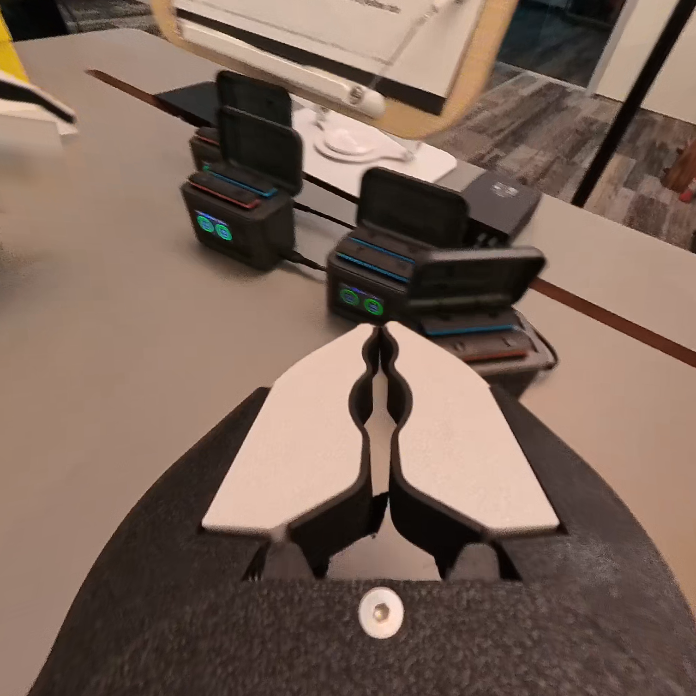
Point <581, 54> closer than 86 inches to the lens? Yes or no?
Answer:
No.
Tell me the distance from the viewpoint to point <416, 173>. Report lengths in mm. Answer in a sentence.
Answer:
The estimated depth of point <416, 173> from the camera is 424 millimeters.
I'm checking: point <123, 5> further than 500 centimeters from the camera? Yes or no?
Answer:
No.
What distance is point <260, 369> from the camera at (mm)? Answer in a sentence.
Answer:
Along the camera's viewing axis, point <260, 369> is 249 millimeters out.
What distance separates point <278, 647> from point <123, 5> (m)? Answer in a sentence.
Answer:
The 3D distance between point <278, 647> and point <123, 5> comes to 4.810 meters.
